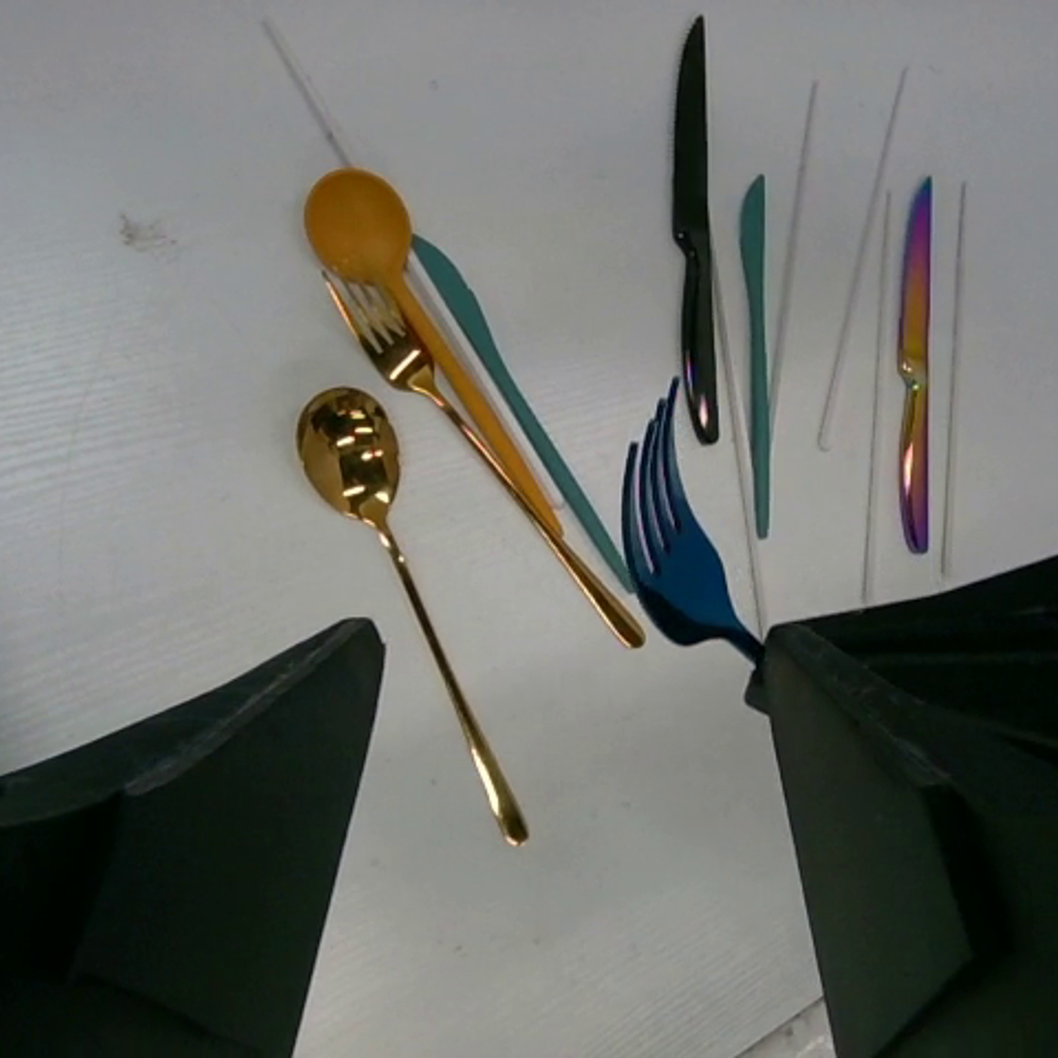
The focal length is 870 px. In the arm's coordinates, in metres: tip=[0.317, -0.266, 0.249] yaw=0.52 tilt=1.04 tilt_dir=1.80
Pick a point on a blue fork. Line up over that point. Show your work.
Blue fork: at (679, 574)
Going straight down, the gripper lands at: (348, 626)
Error right in the image ≈ 0.024 m
Error up in the image ≈ 0.012 m
Image right, in the arm's axes = (cos(yaw), sin(yaw)) = (cos(0.52), sin(0.52)) = (0.868, 0.497)
Image up, in the arm's axes = (-sin(yaw), cos(yaw)) = (-0.497, 0.868)
Move = error right × image right + error up × image up = 0.024 × (0.868, 0.497) + 0.012 × (-0.497, 0.868) = (0.015, 0.022) m
Goal = tip + move = (0.317, -0.266) + (0.015, 0.022) = (0.332, -0.244) m
Length of the move = √(0.015² + 0.022²) = 0.027 m
Lined up to begin with (within 0.02 m)? 0.027 ≥ 0.02, so no
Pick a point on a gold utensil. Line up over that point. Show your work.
Gold utensil: at (344, 439)
Going straight down, the gripper lands at: (348, 626)
Error right in the image ≈ -0.008 m
Error up in the image ≈ 0.071 m
Image right, in the arm's axes = (cos(yaw), sin(yaw)) = (cos(0.52), sin(0.52)) = (0.868, 0.497)
Image up, in the arm's axes = (-sin(yaw), cos(yaw)) = (-0.497, 0.868)
Move = error right × image right + error up × image up = -0.008 × (0.868, 0.497) + 0.071 × (-0.497, 0.868) = (-0.042, 0.058) m
Goal = tip + move = (0.317, -0.266) + (-0.042, 0.058) = (0.275, -0.208) m
Length of the move = √((-0.042)² + 0.058²) = 0.072 m
Lined up to begin with (within 0.02 m)? 0.072 ≥ 0.02, so no
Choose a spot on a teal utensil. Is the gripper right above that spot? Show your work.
Teal utensil: at (459, 296)
Going straight down, the gripper lands at: (348, 626)
Error right in the image ≈ 0.041 m
Error up in the image ≈ 0.142 m
Image right, in the arm's axes = (cos(yaw), sin(yaw)) = (cos(0.52), sin(0.52)) = (0.868, 0.497)
Image up, in the arm's axes = (-sin(yaw), cos(yaw)) = (-0.497, 0.868)
Move = error right × image right + error up × image up = 0.041 × (0.868, 0.497) + 0.142 × (-0.497, 0.868) = (-0.035, 0.144) m
Goal = tip + move = (0.317, -0.266) + (-0.035, 0.144) = (0.282, -0.122) m
Length of the move = √((-0.035)² + 0.144²) = 0.148 m
Lined up (within 0.02 m)? 0.148 ≥ 0.02, so no
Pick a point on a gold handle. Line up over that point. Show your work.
Gold handle: at (497, 787)
Going straight down, the gripper lands at: (348, 626)
Error right in the image ≈ 0.066 m
Error up in the image ≈ -0.070 m
Image right, in the arm's axes = (cos(yaw), sin(yaw)) = (cos(0.52), sin(0.52)) = (0.868, 0.497)
Image up, in the arm's axes = (-sin(yaw), cos(yaw)) = (-0.497, 0.868)
Move = error right × image right + error up × image up = 0.066 × (0.868, 0.497) + (-0.070) × (-0.497, 0.868) = (0.092, -0.028) m
Goal = tip + move = (0.317, -0.266) + (0.092, -0.028) = (0.409, -0.294) m
Length of the move = √(0.092² + (-0.028)²) = 0.096 m
Lined up to begin with (within 0.02 m)? 0.096 ≥ 0.02, so no
